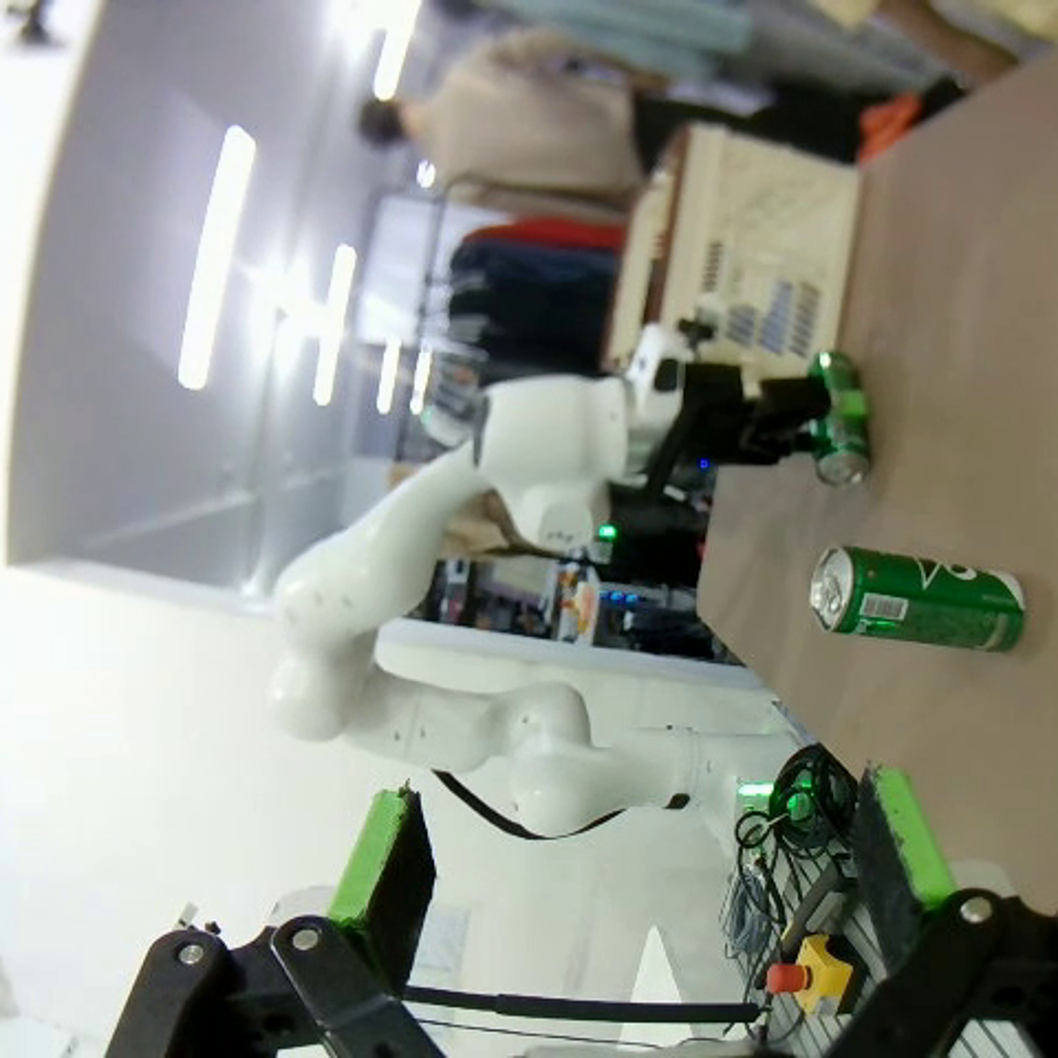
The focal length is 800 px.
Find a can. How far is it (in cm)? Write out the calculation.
Position in the image: (865, 594)
Endpoints: (912, 640), (922, 559)
Apparent size = √((922 − 912)² + (640 − 559)²) = 82 px
Actual size ≈ 4.7 cm
Depth = focal length × actual size / apparent size = 800 × 4.7 / 82 = 45.9 cm
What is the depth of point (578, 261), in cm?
194.8
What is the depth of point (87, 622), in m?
1.693
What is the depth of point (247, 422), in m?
3.424
